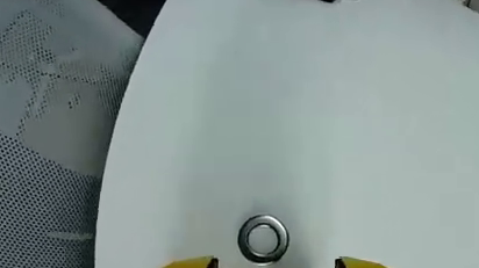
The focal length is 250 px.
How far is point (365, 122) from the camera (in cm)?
20.2
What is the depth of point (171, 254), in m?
0.166
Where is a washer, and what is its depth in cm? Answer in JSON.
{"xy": [263, 221], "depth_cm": 17.6}
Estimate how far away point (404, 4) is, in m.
0.263
